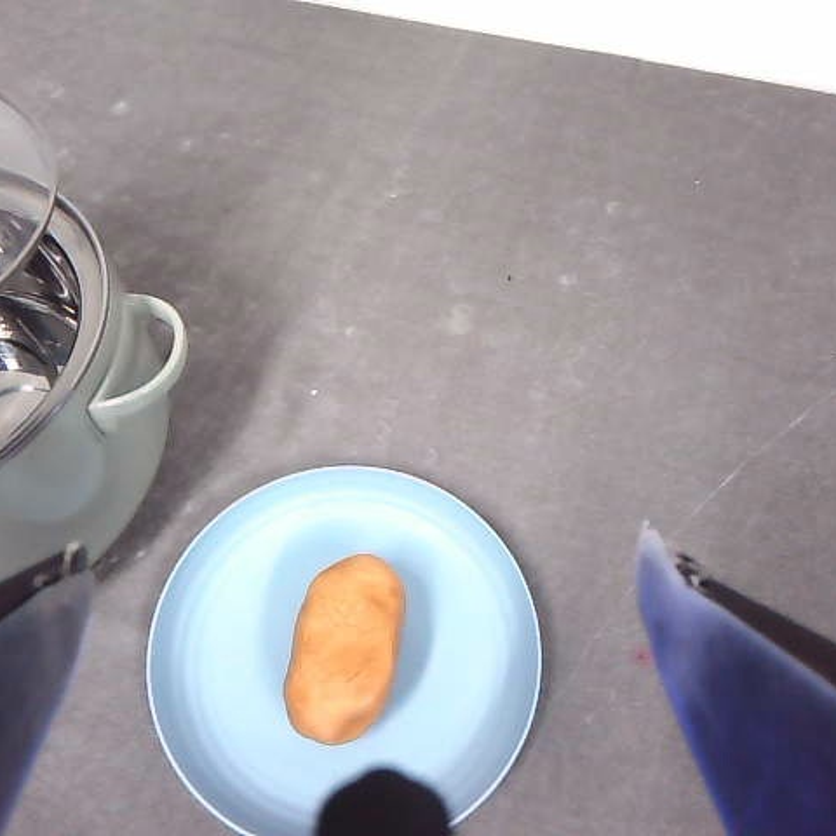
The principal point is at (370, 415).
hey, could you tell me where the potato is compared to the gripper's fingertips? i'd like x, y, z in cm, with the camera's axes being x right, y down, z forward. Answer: (-0.9, 7.0, 24.0)
